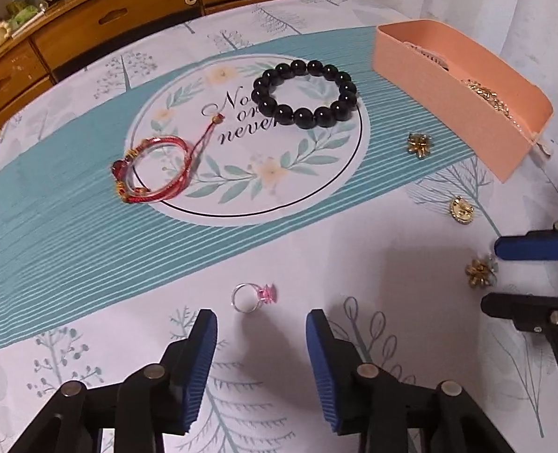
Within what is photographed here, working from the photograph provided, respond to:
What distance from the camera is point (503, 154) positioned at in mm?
171

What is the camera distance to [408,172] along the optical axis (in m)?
0.190

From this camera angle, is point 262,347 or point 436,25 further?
point 436,25

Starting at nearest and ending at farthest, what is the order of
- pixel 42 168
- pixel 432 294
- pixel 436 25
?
pixel 432 294 → pixel 42 168 → pixel 436 25

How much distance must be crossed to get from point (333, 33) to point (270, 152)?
221mm

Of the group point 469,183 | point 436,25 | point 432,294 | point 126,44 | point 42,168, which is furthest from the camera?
point 126,44

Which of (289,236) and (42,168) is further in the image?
(42,168)

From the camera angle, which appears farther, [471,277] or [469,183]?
[469,183]

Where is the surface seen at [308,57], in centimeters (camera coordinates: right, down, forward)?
(3.3, -17.8, 26.4)

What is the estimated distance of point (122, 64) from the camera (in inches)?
11.61

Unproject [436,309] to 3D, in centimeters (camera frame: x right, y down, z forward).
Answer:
(9.3, 4.7, 14.5)

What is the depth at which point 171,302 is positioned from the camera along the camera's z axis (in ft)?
0.507

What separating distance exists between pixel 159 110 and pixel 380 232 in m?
0.216

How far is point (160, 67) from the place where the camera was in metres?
0.276

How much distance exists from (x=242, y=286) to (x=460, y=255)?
0.459 feet

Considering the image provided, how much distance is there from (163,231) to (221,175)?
2.17 inches

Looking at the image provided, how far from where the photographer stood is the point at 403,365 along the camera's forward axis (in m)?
0.132

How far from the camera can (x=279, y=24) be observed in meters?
0.310

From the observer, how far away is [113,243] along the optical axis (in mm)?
174

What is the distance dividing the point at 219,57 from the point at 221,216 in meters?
0.205

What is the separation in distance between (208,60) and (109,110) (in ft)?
0.393

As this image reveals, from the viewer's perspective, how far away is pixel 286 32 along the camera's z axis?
296 millimetres

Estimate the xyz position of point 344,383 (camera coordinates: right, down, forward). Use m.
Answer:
(0.019, 0.044, 0.070)
